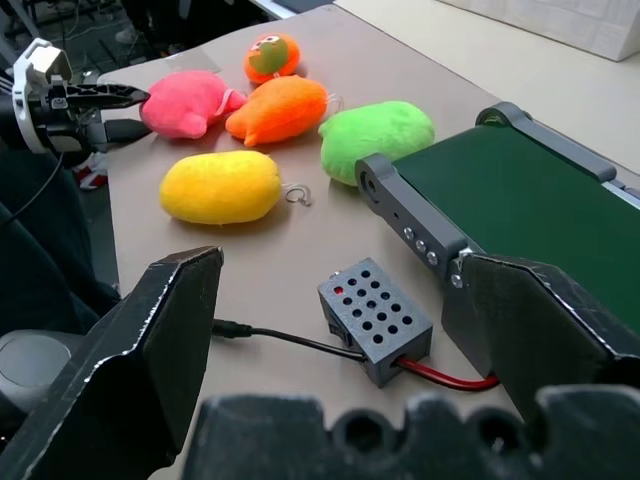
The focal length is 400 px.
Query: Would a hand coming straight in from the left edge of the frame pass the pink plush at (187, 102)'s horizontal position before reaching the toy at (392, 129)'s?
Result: Yes
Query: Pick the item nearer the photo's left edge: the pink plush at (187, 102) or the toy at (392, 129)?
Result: The pink plush
